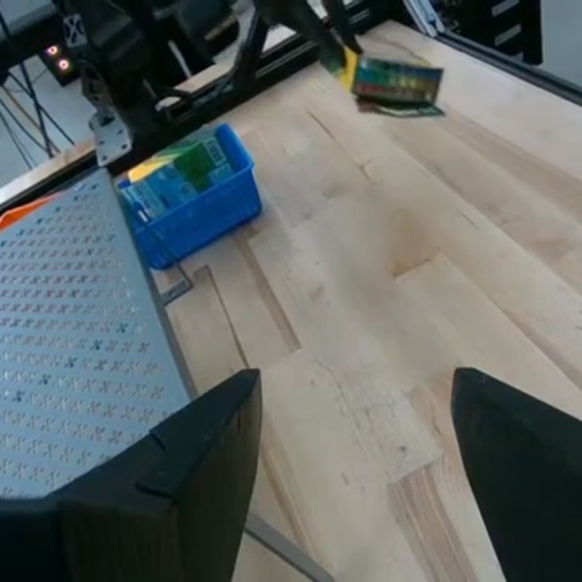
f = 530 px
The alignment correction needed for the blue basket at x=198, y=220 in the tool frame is 11.9 centimeters left and 4.7 centimeters down.
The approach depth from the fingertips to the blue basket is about 39.4 centimeters.
